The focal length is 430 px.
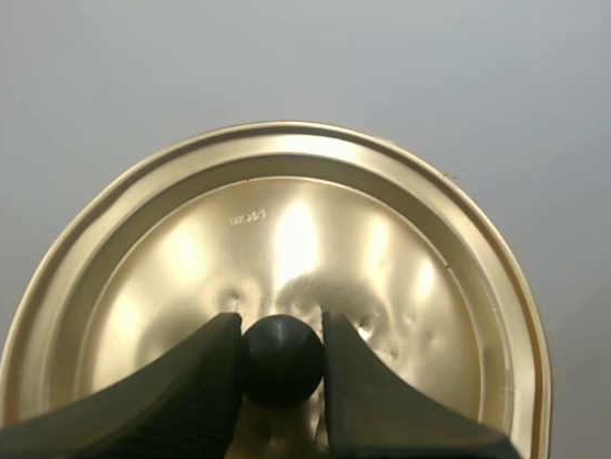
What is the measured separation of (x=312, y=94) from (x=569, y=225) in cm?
27.4

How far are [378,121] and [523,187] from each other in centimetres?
15.0

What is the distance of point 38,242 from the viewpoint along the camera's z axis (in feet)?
1.162

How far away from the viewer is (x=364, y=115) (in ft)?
1.170

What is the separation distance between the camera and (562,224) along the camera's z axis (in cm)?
39.4

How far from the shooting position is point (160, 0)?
337mm

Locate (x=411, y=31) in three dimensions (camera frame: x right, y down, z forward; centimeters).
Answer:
(8.9, -16.7, 35.1)

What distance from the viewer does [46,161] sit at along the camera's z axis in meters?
0.347

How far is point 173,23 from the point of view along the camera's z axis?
1.117 ft

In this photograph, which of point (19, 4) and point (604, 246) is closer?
point (19, 4)

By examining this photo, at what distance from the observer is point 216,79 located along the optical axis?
349 millimetres

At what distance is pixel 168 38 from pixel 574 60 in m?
0.350

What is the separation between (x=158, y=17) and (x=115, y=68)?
2.09 inches

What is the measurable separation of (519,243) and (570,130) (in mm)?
113

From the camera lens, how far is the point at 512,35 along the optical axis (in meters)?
0.355

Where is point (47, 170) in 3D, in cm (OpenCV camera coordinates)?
(-20.5, -4.7, 34.7)

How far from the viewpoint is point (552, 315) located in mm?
415

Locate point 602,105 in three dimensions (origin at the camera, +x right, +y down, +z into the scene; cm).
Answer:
(27.3, -11.4, 37.3)

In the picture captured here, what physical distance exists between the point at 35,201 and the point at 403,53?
1.064ft
